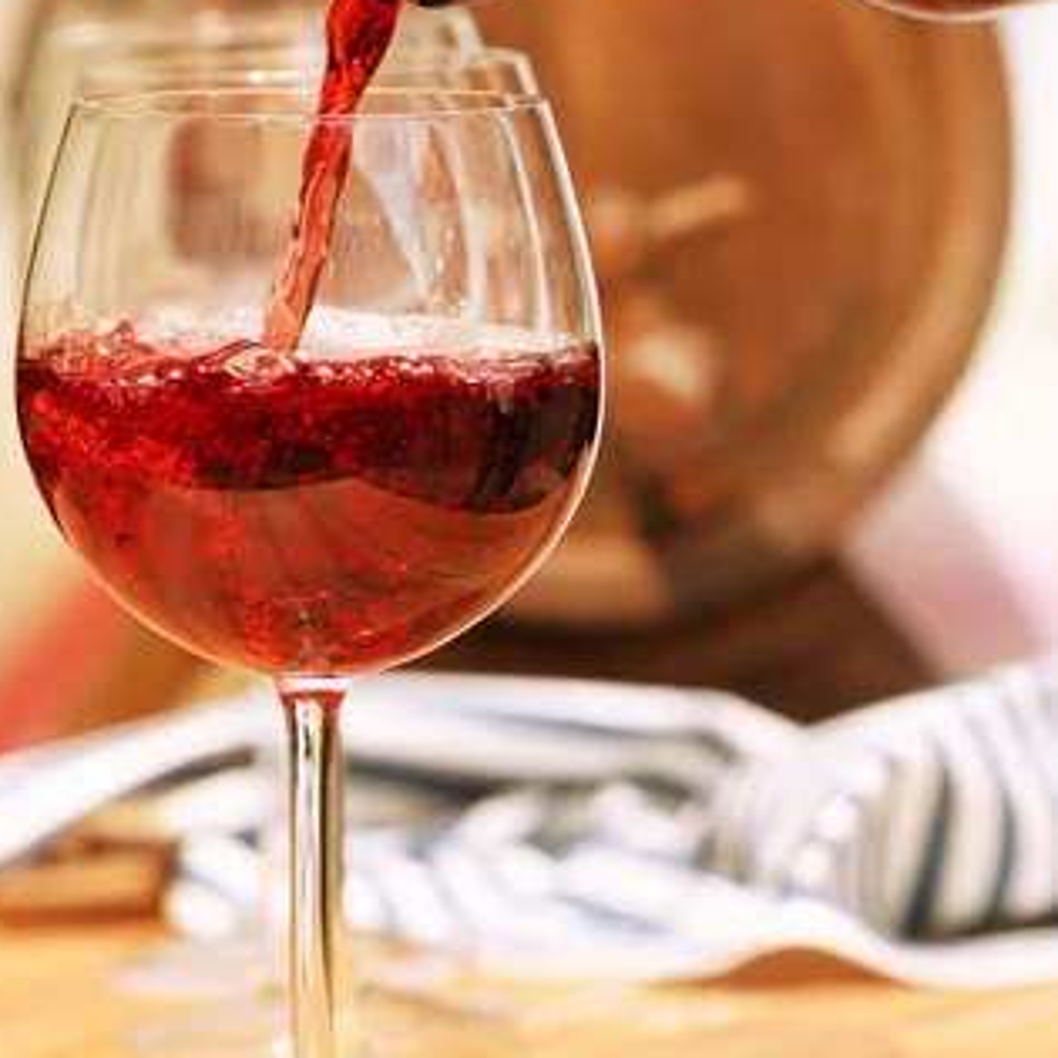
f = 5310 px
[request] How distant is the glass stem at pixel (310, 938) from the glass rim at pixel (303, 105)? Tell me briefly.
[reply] Just about 14.4 centimetres.
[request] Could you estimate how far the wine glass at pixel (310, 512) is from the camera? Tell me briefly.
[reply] The depth is 88.8 centimetres.
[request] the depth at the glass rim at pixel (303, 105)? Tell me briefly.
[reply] Maybe 91.2 centimetres.
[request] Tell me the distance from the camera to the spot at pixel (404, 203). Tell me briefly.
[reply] Maybe 89.4 centimetres.
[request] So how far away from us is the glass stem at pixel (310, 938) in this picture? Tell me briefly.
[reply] It's about 91.9 centimetres away.
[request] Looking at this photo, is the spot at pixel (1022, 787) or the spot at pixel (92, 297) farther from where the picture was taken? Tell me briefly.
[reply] The spot at pixel (1022, 787) lies farther out.
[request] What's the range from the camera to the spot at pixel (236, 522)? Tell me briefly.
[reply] Roughly 89.1 centimetres.
